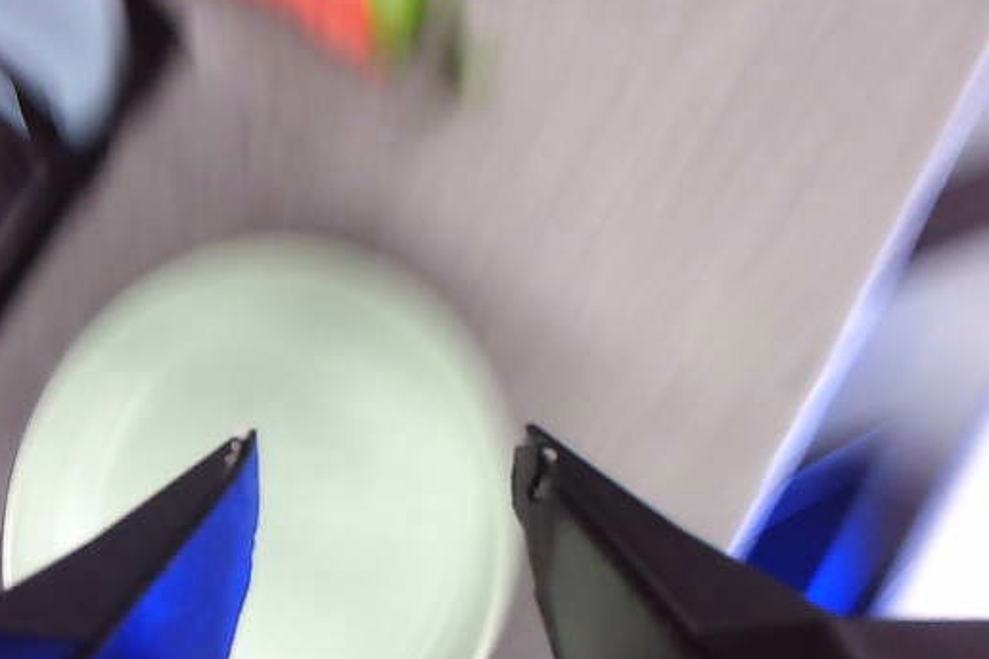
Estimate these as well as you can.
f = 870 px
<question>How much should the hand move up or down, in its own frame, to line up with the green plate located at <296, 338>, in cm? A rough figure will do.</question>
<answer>Go 7 cm down.</answer>
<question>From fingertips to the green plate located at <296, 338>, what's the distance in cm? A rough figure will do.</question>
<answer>It's 23 cm.</answer>
